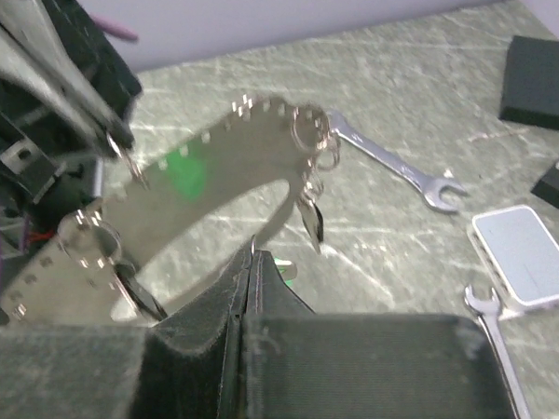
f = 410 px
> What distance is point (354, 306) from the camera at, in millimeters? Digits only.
415
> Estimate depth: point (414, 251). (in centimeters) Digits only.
44.5
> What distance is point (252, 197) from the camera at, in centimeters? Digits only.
50.1
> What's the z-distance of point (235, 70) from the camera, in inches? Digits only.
25.3
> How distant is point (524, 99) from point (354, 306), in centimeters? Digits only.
36.0
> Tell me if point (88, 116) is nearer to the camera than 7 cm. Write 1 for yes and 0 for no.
0
